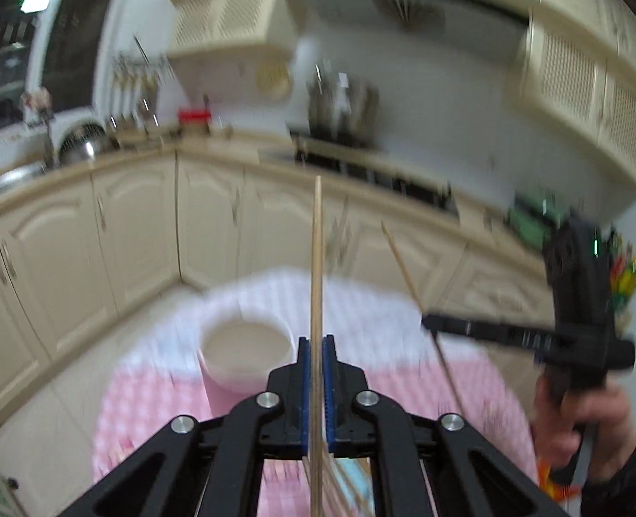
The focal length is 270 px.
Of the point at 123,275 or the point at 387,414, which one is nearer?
the point at 387,414

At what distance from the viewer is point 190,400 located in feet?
0.782

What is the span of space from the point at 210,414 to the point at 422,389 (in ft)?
0.858

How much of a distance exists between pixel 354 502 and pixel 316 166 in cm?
96.9

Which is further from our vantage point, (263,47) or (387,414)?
(263,47)

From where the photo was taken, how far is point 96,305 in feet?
2.892

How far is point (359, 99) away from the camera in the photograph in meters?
0.925

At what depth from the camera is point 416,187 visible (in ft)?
3.346

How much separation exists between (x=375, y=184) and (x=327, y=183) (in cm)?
17.1

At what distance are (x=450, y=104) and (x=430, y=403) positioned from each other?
1296 millimetres

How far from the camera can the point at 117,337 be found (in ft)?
3.297

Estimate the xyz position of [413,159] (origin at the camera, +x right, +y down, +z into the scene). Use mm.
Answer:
(472, -494, 1249)

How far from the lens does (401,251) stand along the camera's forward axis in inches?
33.39

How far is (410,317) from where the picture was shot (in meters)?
0.440

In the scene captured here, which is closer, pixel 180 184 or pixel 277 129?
pixel 180 184

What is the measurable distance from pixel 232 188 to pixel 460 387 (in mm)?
993

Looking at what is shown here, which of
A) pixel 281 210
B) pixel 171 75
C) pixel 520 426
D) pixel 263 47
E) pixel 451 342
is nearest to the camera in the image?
pixel 520 426

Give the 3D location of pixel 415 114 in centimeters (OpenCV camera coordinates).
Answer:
(47.2, -70.7, 114.9)

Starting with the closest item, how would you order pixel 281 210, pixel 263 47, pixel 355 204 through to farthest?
pixel 355 204 < pixel 281 210 < pixel 263 47

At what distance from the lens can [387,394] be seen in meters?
0.299

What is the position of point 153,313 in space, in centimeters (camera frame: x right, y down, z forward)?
(-84.3, 27.1, 120.1)

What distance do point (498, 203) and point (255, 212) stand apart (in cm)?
114.6

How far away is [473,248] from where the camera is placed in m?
0.743
